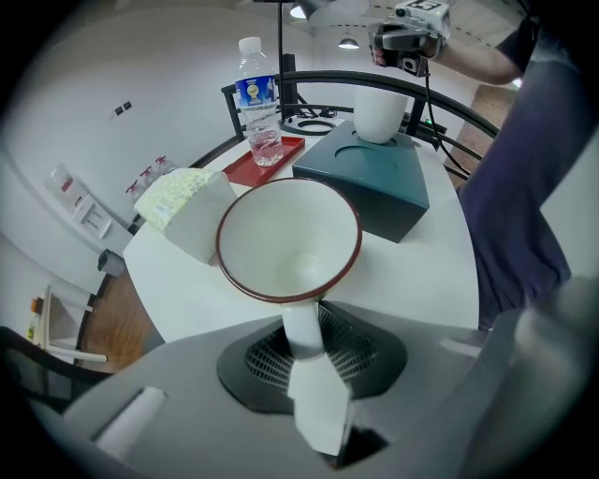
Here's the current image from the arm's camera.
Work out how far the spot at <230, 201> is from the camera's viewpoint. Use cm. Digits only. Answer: 17.0
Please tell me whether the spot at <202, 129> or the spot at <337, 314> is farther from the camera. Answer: spot at <202, 129>
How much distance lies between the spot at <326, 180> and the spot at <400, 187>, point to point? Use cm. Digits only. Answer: 7.8
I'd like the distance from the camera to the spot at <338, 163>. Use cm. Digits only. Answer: 14.7
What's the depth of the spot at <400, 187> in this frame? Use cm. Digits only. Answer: 12.4
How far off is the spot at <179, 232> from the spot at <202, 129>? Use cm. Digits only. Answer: 255.1
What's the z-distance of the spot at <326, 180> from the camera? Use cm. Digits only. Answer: 14.4
